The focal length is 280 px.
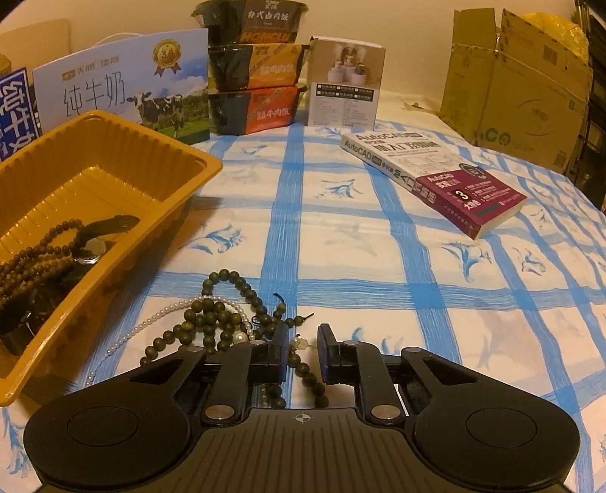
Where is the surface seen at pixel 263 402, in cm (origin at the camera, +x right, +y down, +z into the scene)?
(-2.0, 7.3, 13.4)

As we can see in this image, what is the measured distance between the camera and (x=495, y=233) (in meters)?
0.28

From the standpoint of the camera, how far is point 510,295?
0.21 m

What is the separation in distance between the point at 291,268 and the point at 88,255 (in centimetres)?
17.4

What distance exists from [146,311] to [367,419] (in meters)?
0.18

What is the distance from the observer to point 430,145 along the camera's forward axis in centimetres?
42.6

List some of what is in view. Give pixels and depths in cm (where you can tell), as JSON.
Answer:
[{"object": "yellow tray", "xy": [114, 167], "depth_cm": 25.9}, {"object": "dark bead necklace", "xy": [227, 322]}]

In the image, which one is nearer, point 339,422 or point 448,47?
point 339,422

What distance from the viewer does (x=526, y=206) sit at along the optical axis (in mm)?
353

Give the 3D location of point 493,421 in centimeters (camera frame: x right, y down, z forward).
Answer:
(4.3, 3.6, 4.5)

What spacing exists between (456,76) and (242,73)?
0.63 metres

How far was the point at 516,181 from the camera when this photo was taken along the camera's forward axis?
429mm

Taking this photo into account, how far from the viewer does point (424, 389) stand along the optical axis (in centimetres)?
6.5

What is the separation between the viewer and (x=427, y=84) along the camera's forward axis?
88.6 centimetres

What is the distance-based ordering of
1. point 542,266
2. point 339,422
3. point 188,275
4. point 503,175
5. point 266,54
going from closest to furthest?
1. point 339,422
2. point 188,275
3. point 542,266
4. point 266,54
5. point 503,175

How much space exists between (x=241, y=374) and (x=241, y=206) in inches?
8.98

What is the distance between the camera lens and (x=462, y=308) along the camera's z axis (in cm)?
19.8

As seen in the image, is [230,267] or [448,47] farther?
[448,47]
